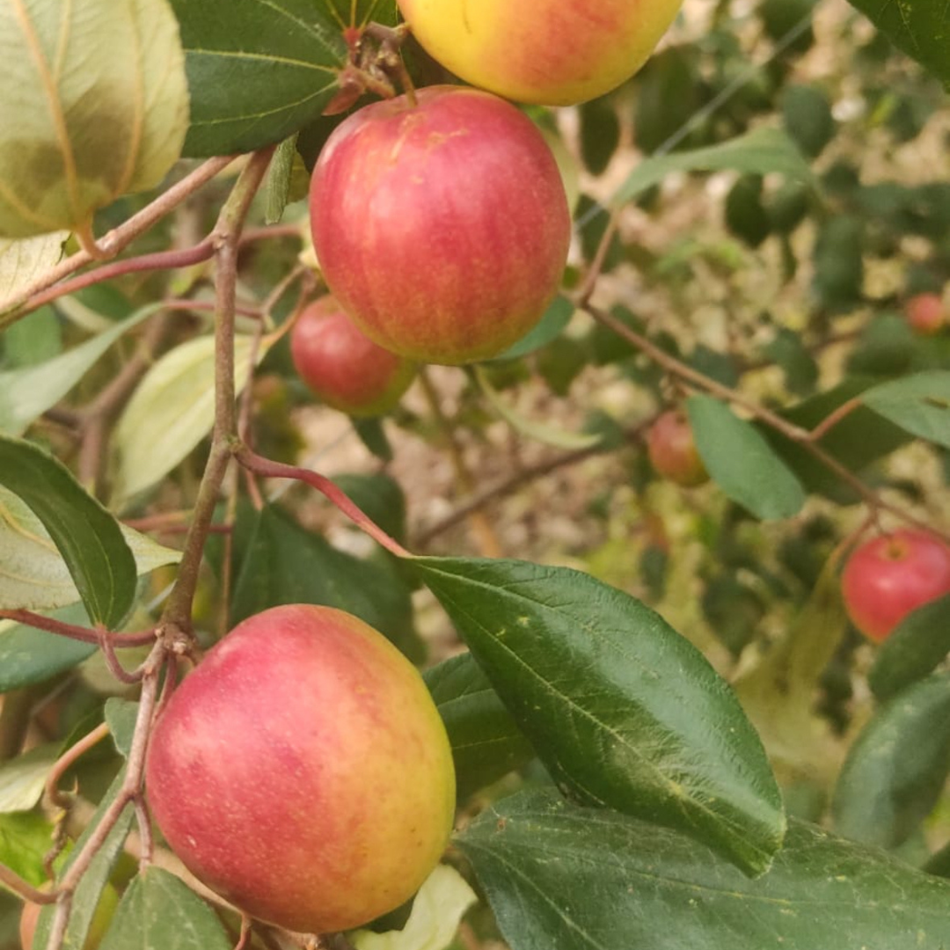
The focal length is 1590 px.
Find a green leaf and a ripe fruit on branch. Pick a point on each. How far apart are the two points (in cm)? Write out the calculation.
Green leaf: at (614, 700), depth ≈ 17.5 cm
Ripe fruit on branch: at (305, 770), depth ≈ 17.2 cm
Difference across the image ≈ 3.4 cm
Depth difference = 17.5 - 17.2 = 0.3 cm
Distance = sqrt(difference across the image^2 + depth difference^2) = sqrt(3.4^2 + 0.3^2) = 3.4 cm
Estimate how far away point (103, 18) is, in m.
0.161
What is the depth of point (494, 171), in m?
0.174
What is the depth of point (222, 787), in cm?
17.3
